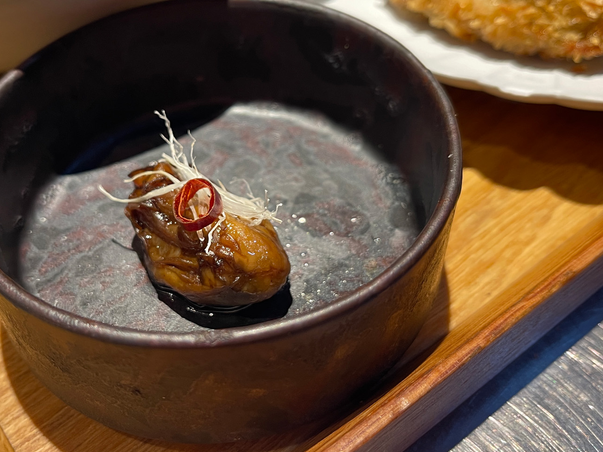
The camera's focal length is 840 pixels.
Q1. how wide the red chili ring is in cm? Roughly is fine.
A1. 1

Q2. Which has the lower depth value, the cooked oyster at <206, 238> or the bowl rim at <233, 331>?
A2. bowl rim

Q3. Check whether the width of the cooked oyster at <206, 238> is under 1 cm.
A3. No.

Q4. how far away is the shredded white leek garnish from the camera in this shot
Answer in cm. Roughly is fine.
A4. 19

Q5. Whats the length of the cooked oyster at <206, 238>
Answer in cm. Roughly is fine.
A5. 4

